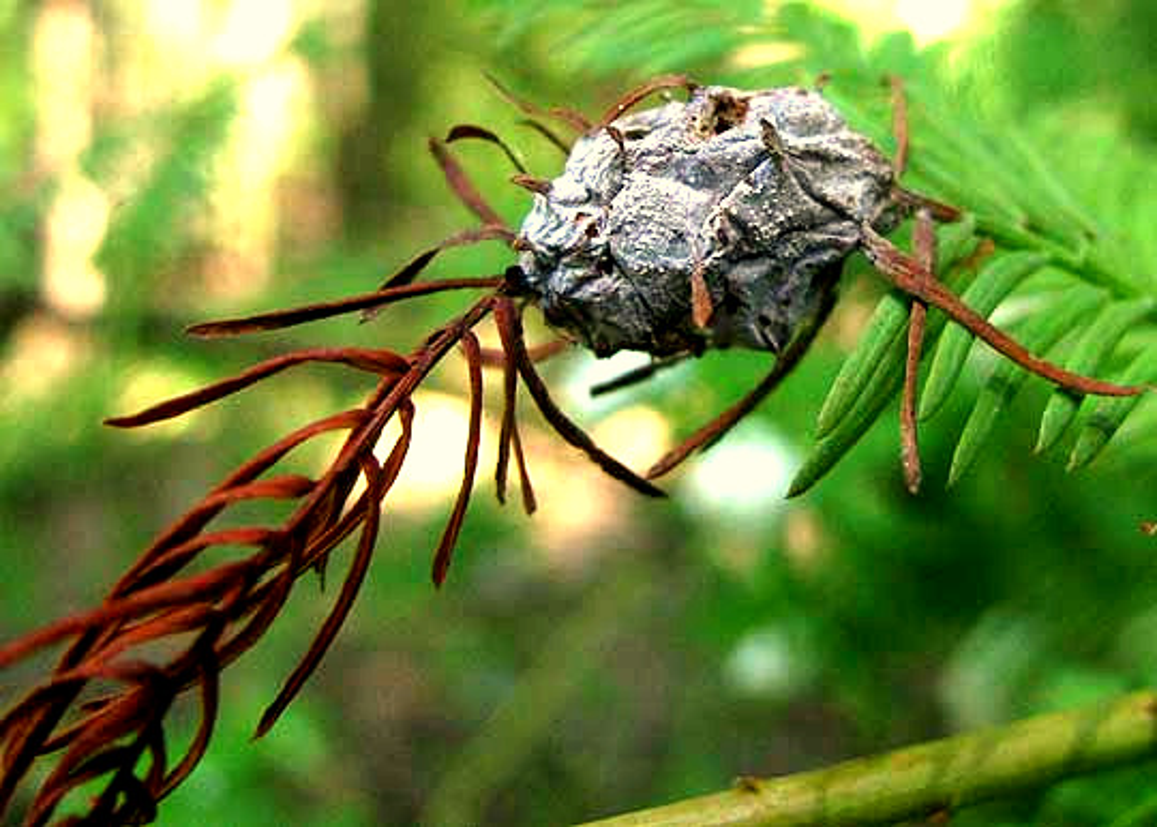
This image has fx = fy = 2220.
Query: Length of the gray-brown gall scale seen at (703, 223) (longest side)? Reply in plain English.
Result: I make the gray-brown gall scale seen at (703, 223) about 1.9 cm.
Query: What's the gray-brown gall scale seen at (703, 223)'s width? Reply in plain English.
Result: Just about 1.2 cm.
